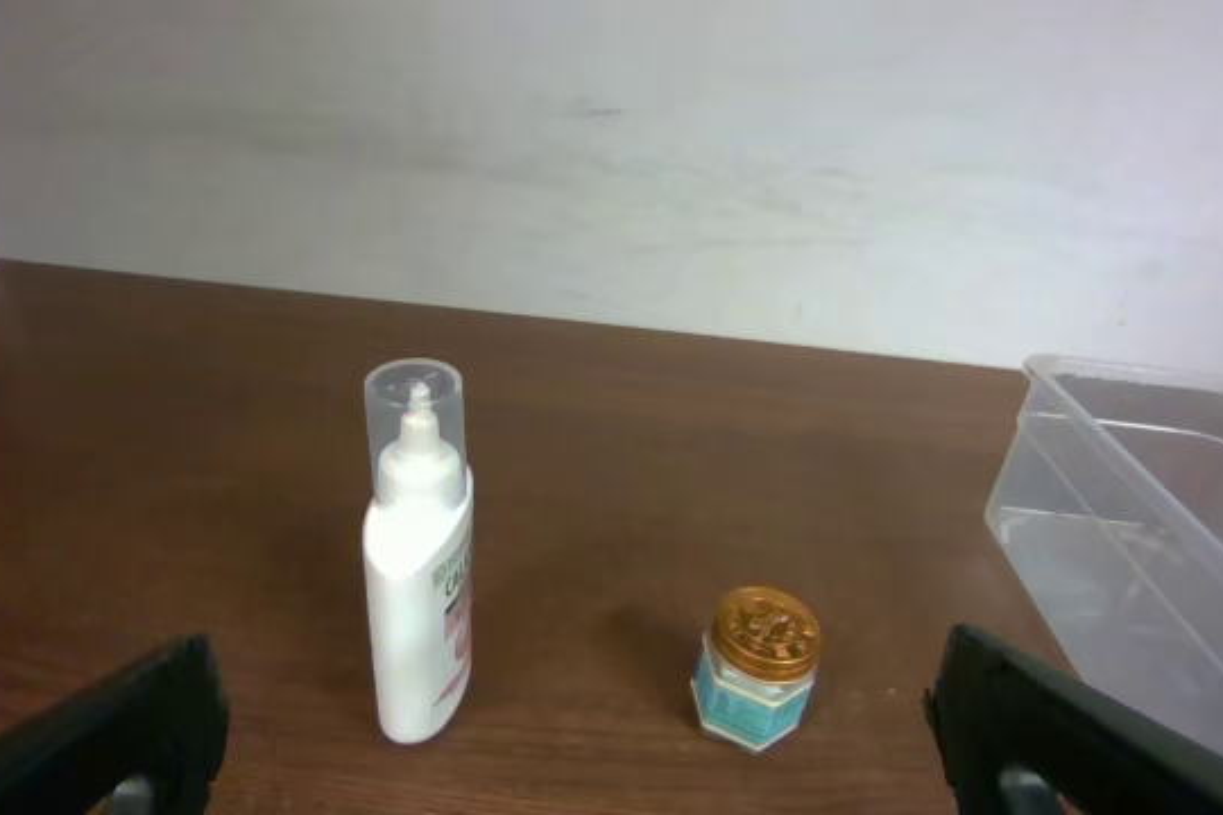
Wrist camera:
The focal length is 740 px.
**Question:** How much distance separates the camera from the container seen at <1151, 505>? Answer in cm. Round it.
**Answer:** 29

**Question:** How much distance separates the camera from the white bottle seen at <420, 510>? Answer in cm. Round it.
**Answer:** 23

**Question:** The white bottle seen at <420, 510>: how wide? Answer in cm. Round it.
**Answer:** 3

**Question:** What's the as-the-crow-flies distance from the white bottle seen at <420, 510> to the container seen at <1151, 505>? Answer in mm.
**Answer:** 288

